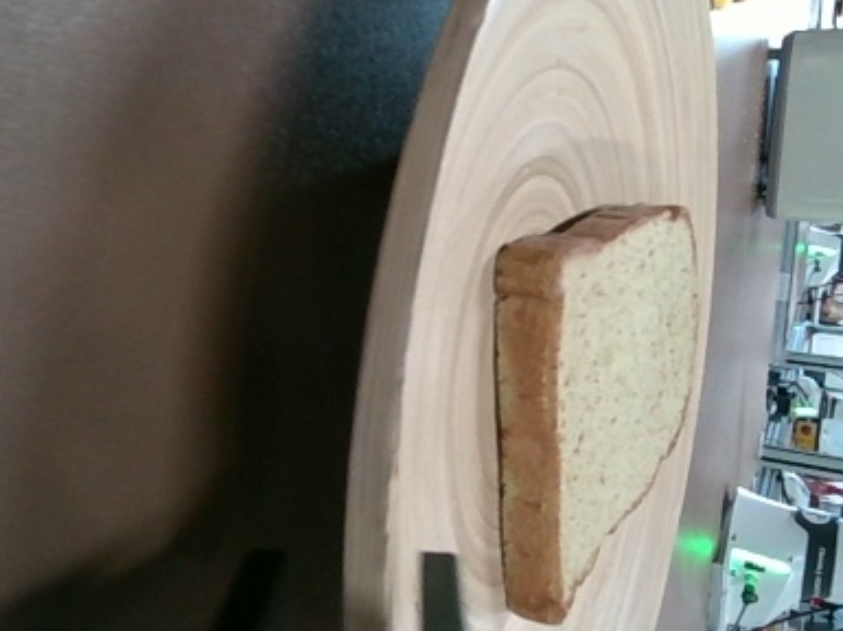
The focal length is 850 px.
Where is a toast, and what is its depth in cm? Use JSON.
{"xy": [594, 395], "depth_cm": 26.8}
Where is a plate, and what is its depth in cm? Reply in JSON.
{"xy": [576, 20], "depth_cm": 24.1}
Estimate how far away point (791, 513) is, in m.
1.20
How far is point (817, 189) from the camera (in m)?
1.11
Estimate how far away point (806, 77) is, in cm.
107.9
